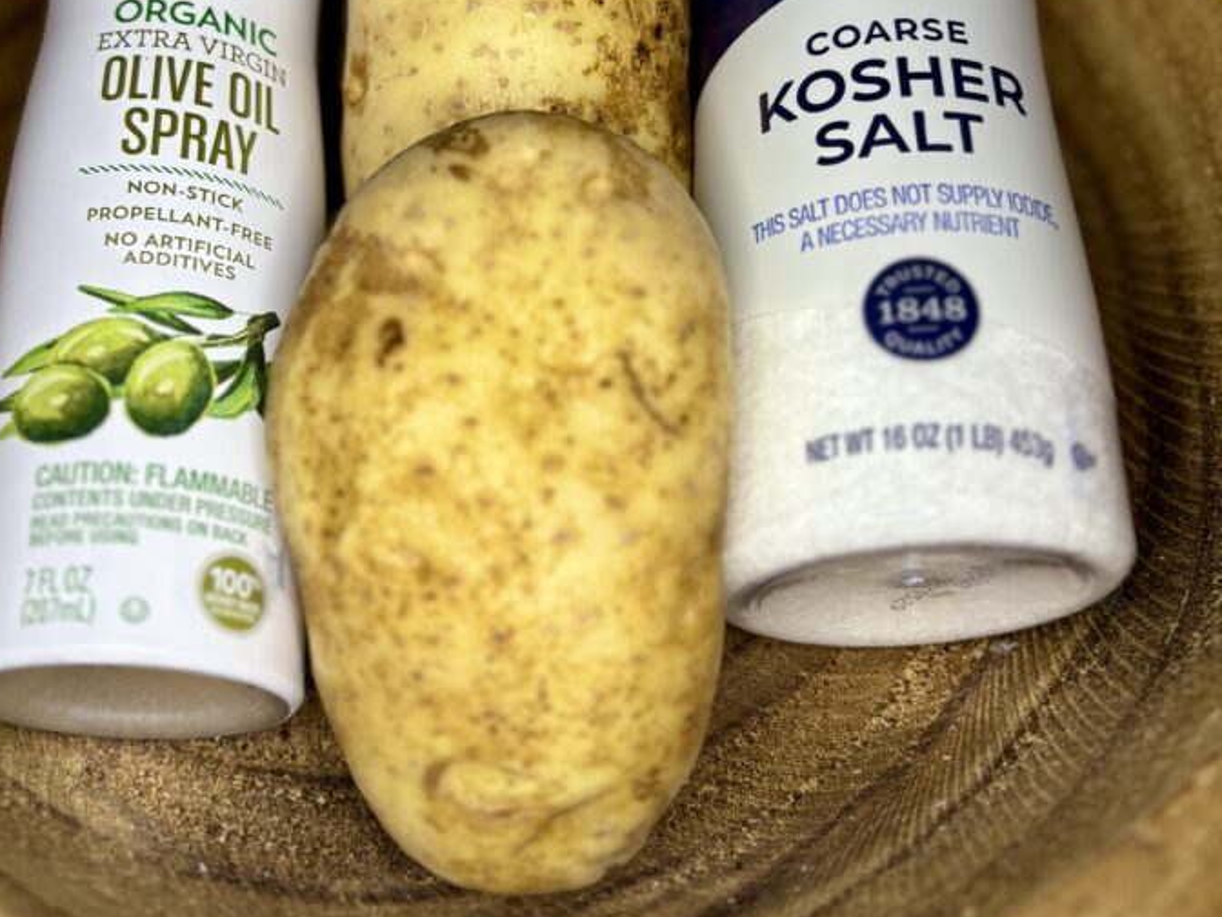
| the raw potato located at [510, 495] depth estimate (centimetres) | 46 |
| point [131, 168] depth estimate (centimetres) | 51 |
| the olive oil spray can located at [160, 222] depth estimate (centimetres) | 51 |
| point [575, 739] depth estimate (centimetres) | 47 |
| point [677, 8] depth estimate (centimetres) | 54 |
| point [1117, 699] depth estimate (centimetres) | 49 |
